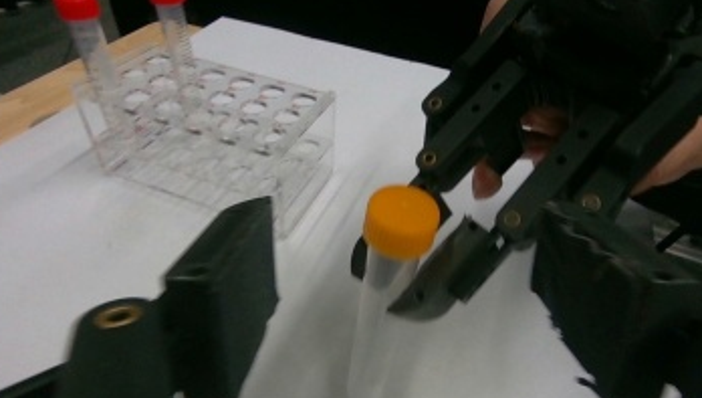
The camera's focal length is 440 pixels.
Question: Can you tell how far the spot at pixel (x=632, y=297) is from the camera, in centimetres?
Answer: In camera coordinates, the spot at pixel (x=632, y=297) has a depth of 6.3 centimetres.

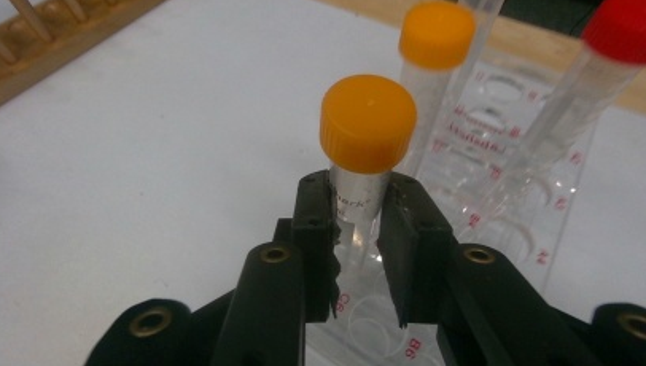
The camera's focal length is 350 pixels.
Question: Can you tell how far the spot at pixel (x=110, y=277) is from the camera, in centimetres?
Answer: In camera coordinates, the spot at pixel (x=110, y=277) has a depth of 18.5 centimetres.

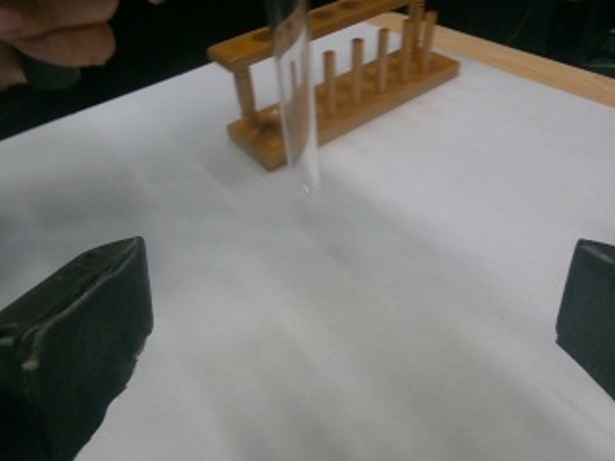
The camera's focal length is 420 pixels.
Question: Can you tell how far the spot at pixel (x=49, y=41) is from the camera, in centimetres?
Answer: In camera coordinates, the spot at pixel (x=49, y=41) has a depth of 17.3 centimetres.

